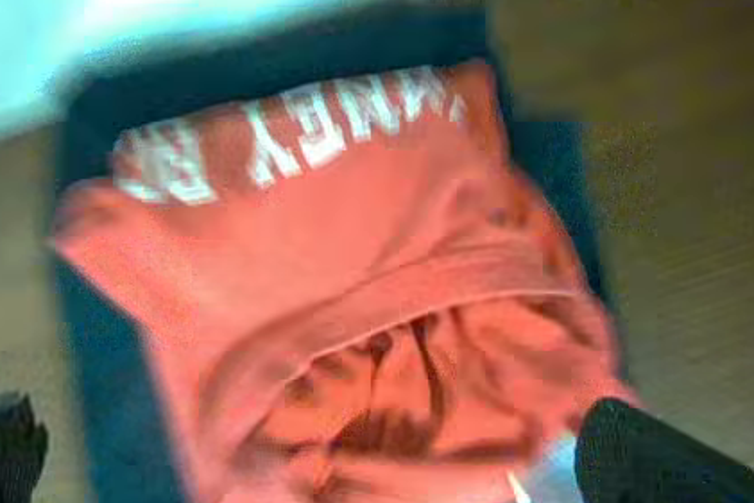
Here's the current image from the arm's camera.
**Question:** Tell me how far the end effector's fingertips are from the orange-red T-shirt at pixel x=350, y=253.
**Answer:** 16.9 centimetres

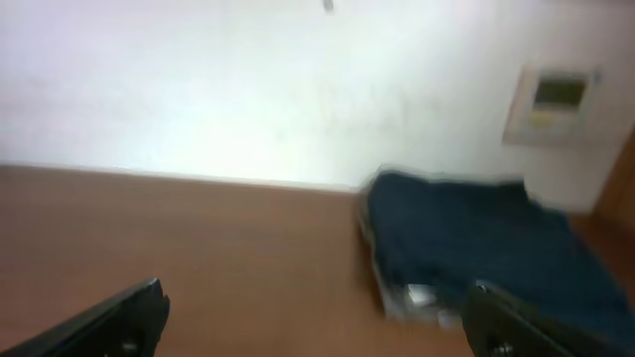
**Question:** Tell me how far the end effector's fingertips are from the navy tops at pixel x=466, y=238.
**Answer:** 37.2 centimetres

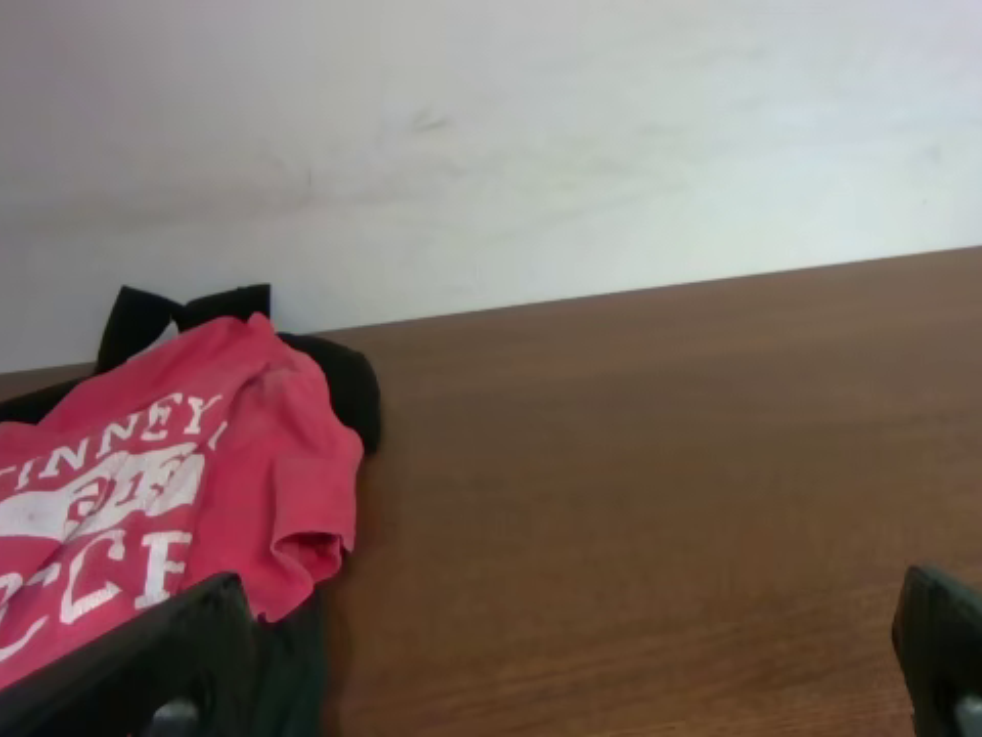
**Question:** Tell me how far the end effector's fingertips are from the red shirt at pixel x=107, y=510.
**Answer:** 34.8 centimetres

